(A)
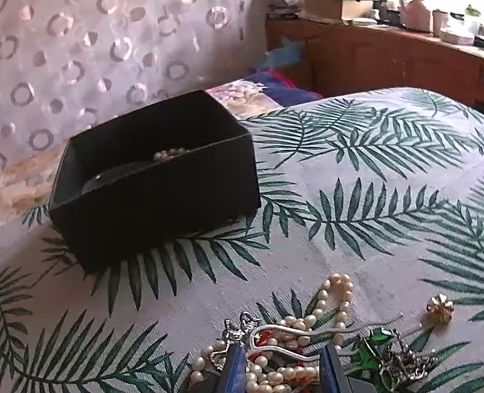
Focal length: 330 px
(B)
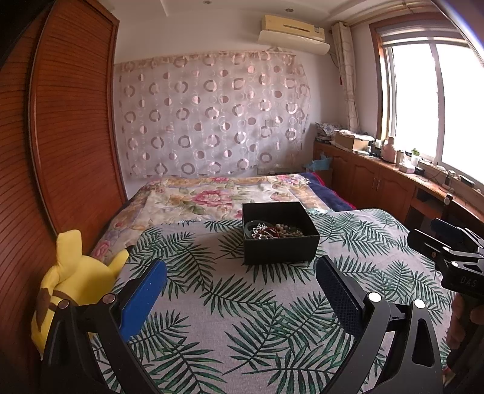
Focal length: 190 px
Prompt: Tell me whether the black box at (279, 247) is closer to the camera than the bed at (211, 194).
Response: Yes

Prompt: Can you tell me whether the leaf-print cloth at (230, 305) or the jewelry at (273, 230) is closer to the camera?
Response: The leaf-print cloth is the nearer one.

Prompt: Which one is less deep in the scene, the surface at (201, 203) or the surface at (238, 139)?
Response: the surface at (201, 203)

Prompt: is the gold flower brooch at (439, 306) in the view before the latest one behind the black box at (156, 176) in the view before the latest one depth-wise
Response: No

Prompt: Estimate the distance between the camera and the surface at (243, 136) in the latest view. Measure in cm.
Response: It's roughly 204.7 centimetres from the lens.

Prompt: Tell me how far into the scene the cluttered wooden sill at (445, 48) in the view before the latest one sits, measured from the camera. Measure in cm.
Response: Approximately 106.1 centimetres.

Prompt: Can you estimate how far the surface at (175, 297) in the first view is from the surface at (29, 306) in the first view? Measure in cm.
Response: approx 11.6 centimetres

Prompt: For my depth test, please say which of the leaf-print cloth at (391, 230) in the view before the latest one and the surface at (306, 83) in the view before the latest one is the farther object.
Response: Farther: the surface at (306, 83) in the view before the latest one

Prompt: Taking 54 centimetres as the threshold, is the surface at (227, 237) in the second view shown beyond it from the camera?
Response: No

